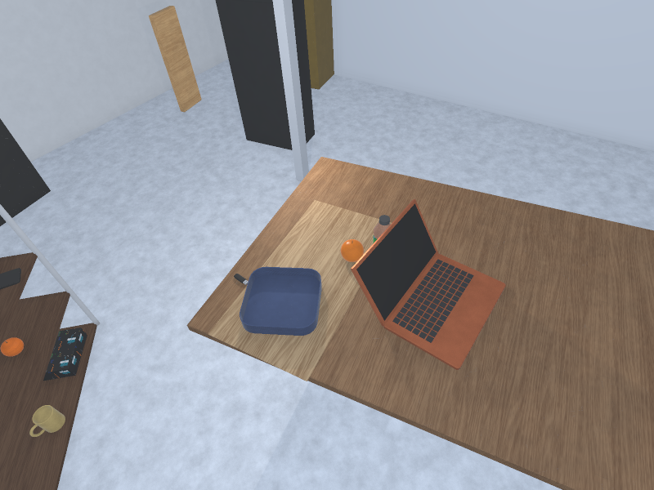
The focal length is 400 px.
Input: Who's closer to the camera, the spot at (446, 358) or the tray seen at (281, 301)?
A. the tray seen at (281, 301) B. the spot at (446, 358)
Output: B.
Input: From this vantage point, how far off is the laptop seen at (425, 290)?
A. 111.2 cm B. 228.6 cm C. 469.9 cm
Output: A.
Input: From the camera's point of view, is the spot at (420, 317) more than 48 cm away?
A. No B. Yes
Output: B.
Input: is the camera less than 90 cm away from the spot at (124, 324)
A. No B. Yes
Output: A.
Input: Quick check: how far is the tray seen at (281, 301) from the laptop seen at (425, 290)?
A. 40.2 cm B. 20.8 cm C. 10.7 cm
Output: A.
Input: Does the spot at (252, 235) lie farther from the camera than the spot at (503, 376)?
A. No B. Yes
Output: B.
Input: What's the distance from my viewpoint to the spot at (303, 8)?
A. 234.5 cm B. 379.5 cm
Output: A.
